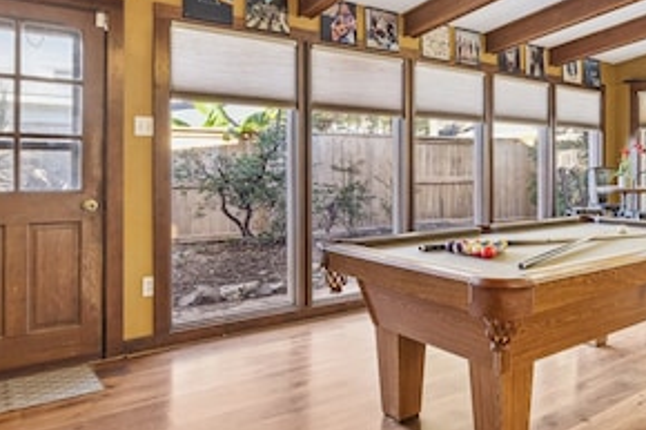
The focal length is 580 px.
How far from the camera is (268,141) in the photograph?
19.1 ft

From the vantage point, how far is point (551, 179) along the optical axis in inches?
235

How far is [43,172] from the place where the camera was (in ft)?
12.0

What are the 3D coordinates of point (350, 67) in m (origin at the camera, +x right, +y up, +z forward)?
(0.25, 1.20, 4.60)

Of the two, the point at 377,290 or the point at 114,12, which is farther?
the point at 114,12

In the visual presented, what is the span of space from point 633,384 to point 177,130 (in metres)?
4.23

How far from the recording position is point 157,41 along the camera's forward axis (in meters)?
3.84

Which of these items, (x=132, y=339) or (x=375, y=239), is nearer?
(x=375, y=239)

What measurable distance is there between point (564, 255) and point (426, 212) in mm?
3366

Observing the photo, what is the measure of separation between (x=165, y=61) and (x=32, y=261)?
1404 mm

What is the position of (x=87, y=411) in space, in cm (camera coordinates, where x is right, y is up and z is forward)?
(-108, -91, 312)

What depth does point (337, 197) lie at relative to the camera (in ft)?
19.0

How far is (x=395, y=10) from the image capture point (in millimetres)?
4729

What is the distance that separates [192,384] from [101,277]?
937 millimetres

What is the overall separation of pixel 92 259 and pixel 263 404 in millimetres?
1462

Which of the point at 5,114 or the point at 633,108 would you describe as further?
the point at 633,108

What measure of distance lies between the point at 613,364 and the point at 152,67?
3.37 meters

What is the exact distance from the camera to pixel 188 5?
3907mm

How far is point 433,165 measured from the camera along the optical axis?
18.8 feet

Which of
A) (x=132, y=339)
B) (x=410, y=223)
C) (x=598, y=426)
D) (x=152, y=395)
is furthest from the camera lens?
(x=410, y=223)

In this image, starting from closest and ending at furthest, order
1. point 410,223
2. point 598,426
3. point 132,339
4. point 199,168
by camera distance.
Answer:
point 598,426
point 132,339
point 410,223
point 199,168

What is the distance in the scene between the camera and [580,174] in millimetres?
6508

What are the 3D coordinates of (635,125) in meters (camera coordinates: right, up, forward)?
(3.74, 1.06, 6.32)
